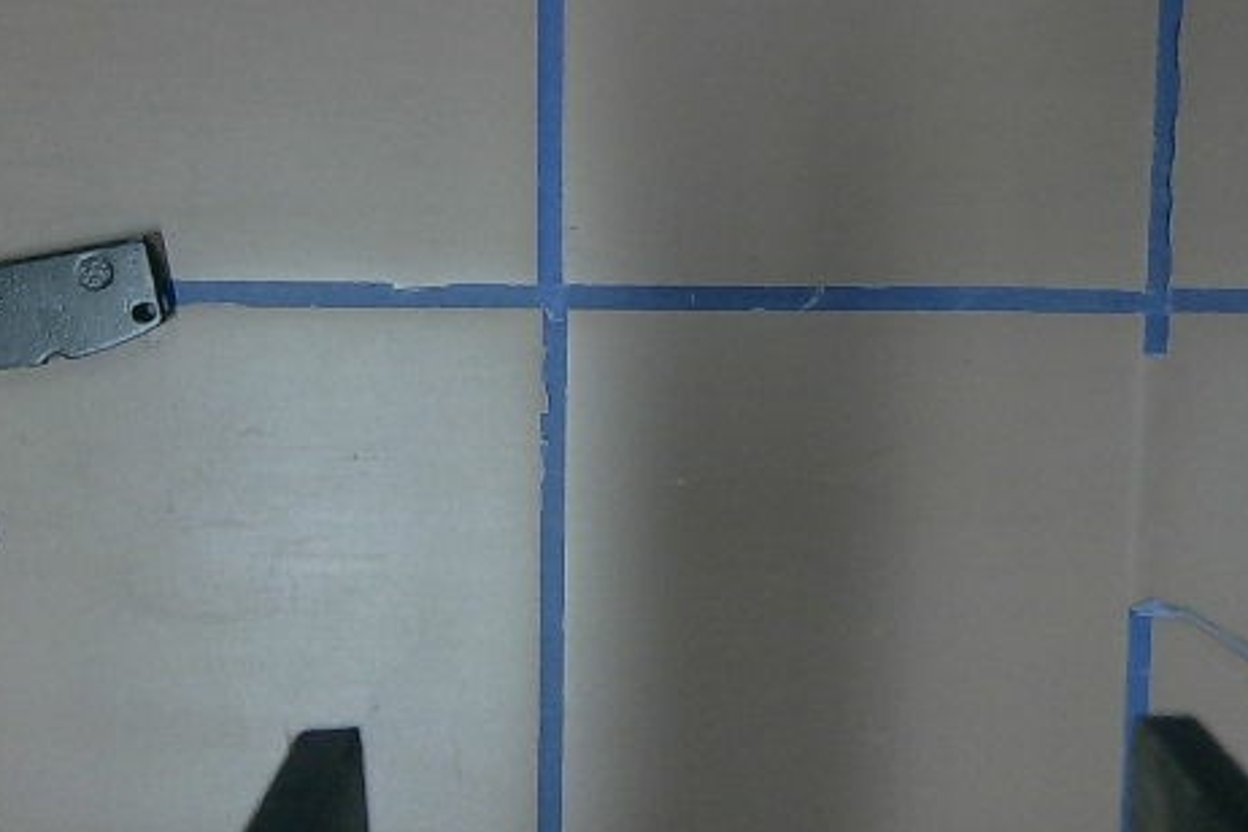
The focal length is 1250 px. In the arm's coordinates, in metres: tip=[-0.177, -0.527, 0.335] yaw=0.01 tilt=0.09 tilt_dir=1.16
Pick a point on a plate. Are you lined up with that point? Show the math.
Plate: at (44, 306)
Where the gripper would land: (648, 420)
Gap right in the picture ≈ -0.231 m
Gap up in the picture ≈ 0.051 m
Picture right, in the arm's axes = (cos(yaw), sin(yaw)) = (cos(0.01), sin(0.01)) = (1.000, 0.010)
Picture up, in the arm's axes = (-sin(yaw), cos(yaw)) = (-0.010, 1.000)
Move = gap right · picture right + gap up · picture up = -0.231 · (1.000, 0.010) + 0.051 · (-0.010, 1.000) = (-0.232, 0.049) m
Goal = tip + move = (-0.177, -0.527) + (-0.232, 0.049) = (-0.409, -0.478) m
Distance to move = √((-0.232)² + 0.049²) = 0.237 m
Lined up (within 0.02 m)? 0.237 ≥ 0.02, so no
